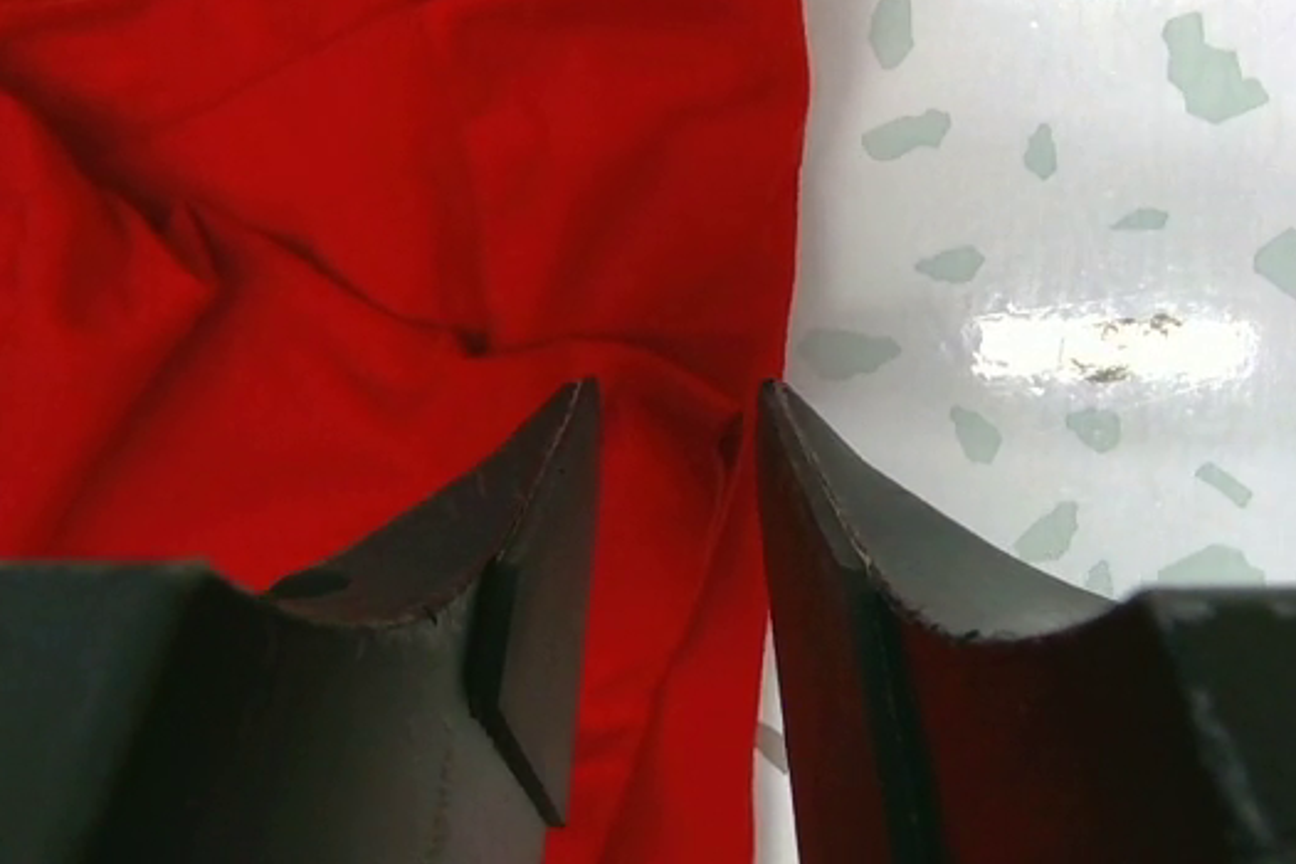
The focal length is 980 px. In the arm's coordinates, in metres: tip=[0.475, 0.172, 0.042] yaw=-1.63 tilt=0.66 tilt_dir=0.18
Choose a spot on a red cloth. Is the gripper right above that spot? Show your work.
Red cloth: pixel (336, 119)
Spot straight below the gripper: (694, 368)
Offset right in the picture ≈ -0.062 m
Offset up in the picture ≈ 0.041 m
Picture right, in the arm's axes = (cos(yaw), sin(yaw)) = (cos(-1.63), sin(-1.63)) = (-0.059, -0.998)
Picture up, in the arm's axes = (-sin(yaw), cos(yaw)) = (0.998, -0.059)
Move = offset right · picture right + offset up · picture up = -0.062 · (-0.059, -0.998) + 0.041 · (0.998, -0.059) = (0.045, 0.059) m
Target = tip + move = (0.475, 0.172) + (0.045, 0.059) = (0.520, 0.231) m
Length of the move = √(0.045² + 0.059²) = 0.074 m
Lined up (within 0.02 m)? 0.074 ≥ 0.02, so no
